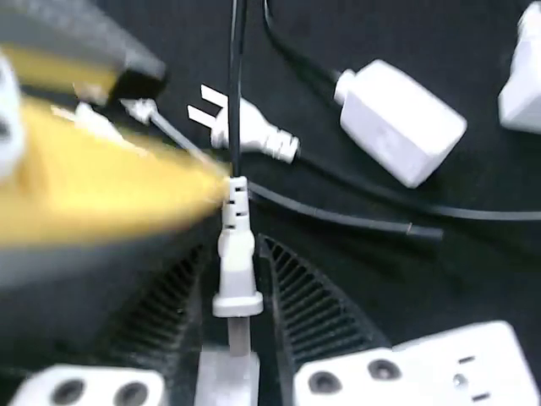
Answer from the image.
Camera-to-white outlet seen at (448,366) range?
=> 12.9 cm.
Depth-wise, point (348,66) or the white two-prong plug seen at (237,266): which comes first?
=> The white two-prong plug seen at (237,266).
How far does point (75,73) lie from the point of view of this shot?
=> 9.9 cm.
